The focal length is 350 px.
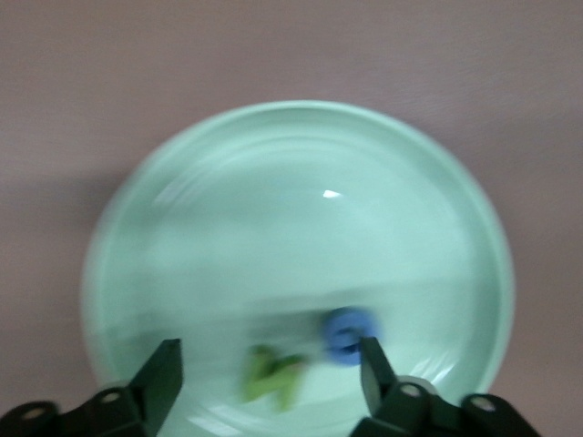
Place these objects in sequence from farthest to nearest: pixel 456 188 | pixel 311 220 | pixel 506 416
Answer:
pixel 311 220
pixel 456 188
pixel 506 416

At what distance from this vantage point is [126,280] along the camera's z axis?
6.89 inches

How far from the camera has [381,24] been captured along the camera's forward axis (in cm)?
16.6

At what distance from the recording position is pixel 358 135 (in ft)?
0.53

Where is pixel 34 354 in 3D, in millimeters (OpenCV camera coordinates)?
(-144, 75, 194)

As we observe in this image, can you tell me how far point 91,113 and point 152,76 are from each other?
3.6 centimetres

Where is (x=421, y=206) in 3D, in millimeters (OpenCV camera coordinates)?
(63, -7, 174)

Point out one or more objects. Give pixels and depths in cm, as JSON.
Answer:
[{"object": "blue letter", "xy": [345, 332], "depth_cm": 18.7}, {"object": "green letter", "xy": [273, 373], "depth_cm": 19.1}]

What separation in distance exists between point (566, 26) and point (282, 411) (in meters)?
0.24

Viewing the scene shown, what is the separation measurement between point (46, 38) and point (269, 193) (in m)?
0.13

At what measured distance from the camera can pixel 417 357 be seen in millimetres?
190

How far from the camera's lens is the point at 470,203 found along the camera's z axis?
0.16 meters

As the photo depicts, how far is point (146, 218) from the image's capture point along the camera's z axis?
170mm

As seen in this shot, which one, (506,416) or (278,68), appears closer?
(506,416)

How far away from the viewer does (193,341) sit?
190 mm

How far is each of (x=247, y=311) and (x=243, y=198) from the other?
0.199 ft

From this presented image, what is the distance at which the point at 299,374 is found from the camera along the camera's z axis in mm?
193
